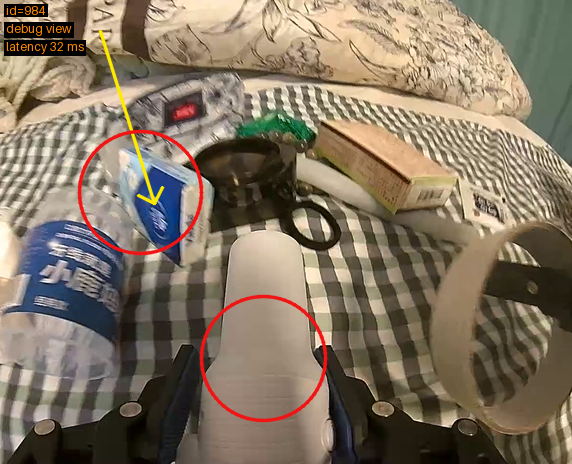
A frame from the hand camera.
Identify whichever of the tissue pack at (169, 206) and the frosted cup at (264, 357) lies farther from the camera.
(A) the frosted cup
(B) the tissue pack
B
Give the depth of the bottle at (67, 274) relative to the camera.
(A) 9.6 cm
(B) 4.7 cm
A
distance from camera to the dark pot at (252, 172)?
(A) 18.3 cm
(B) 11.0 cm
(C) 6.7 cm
A
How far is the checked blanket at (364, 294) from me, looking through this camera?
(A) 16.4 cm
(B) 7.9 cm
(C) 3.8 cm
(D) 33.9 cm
A
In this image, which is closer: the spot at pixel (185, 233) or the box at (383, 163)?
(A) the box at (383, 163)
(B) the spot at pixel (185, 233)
B
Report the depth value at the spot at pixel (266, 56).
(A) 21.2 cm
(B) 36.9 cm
B
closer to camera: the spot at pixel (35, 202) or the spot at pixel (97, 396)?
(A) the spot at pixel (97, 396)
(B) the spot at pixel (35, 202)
A
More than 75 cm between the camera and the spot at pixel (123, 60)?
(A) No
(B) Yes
A
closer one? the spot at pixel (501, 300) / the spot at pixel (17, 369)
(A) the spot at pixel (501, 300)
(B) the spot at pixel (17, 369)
B
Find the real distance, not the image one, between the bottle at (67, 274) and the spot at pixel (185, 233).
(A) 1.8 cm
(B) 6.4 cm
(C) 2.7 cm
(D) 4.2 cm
B
